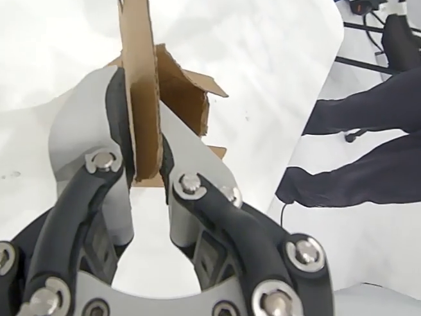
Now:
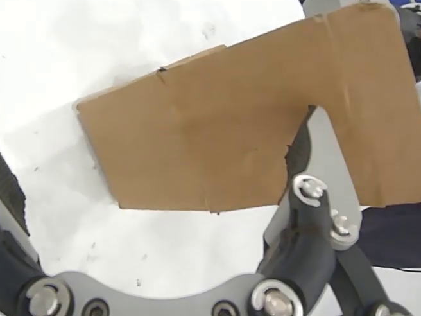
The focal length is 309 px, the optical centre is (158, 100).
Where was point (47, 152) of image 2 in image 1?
out of view
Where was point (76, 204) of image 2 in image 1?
out of view
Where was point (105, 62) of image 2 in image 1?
out of view
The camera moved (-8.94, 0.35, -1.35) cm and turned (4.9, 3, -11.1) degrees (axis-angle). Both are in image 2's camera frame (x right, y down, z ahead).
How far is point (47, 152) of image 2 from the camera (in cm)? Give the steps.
Match in image 1: out of view, so can't triangulate
Depth ≈ 20.2 cm
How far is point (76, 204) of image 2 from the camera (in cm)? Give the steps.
Match in image 1: out of view, so can't triangulate
Depth ≈ 20.9 cm
